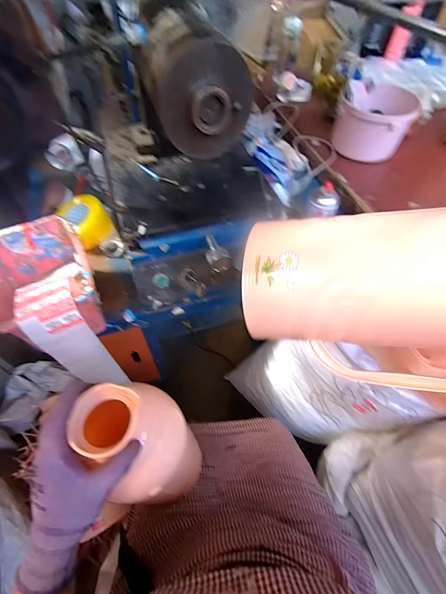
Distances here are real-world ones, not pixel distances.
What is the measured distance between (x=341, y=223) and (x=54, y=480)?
37.9cm

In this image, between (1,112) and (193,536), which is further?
(1,112)

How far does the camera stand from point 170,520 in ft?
1.45

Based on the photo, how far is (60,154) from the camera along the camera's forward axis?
80.5 centimetres

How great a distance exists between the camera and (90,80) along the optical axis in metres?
1.16

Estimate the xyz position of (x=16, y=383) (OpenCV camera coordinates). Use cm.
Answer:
(-49.3, 21.0, 65.6)

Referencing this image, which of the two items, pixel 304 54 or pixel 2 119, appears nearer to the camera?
pixel 2 119

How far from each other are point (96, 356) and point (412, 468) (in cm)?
61.7

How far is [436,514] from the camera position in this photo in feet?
1.40

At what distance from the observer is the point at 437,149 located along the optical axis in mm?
1003

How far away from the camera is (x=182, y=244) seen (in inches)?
23.72

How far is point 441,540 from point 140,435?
49.6 centimetres

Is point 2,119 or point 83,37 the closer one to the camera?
point 2,119

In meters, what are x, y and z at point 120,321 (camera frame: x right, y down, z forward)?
(-0.223, 0.059, 0.622)

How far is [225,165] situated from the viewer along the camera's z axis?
0.69 metres

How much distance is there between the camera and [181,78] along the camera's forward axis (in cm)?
40.9

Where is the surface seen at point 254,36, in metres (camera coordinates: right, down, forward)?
(0.119, -1.006, 1.337)

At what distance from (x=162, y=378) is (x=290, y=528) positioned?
56.1 centimetres

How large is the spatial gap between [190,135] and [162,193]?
0.20 m

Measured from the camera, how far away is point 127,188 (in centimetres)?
61.8

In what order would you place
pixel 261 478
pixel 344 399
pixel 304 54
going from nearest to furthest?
1. pixel 261 478
2. pixel 344 399
3. pixel 304 54

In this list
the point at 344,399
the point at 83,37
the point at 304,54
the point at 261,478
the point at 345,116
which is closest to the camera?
the point at 261,478

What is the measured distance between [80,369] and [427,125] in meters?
1.20
